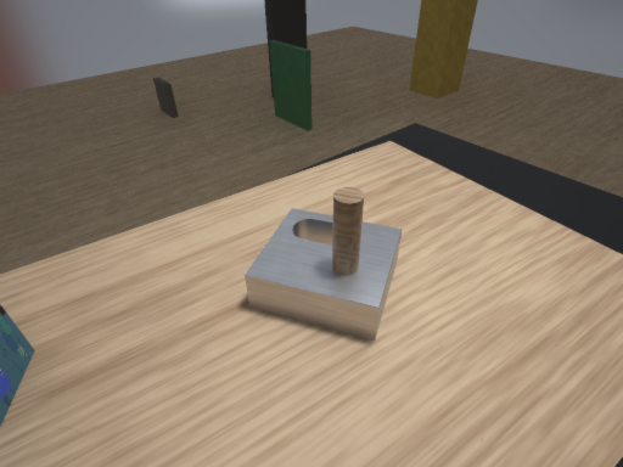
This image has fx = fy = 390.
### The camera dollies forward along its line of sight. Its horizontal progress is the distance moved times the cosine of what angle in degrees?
38

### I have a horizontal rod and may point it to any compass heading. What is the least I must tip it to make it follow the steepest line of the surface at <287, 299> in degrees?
90

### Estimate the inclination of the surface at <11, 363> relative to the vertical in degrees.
0

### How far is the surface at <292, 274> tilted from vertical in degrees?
90

